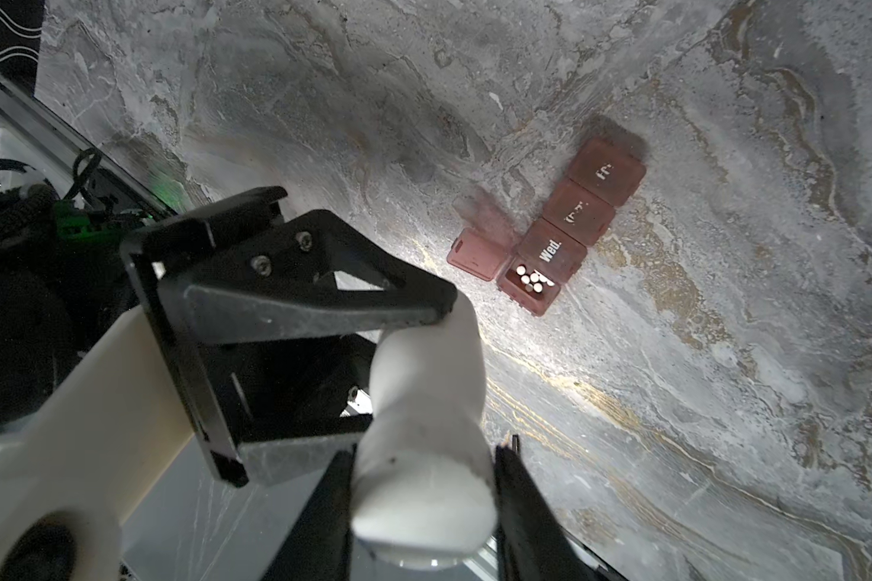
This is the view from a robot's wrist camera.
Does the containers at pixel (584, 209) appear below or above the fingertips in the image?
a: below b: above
b: above
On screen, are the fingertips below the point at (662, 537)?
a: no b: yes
a: no
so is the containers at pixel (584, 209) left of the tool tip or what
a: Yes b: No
b: No
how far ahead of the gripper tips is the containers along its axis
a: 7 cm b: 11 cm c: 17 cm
c: 17 cm
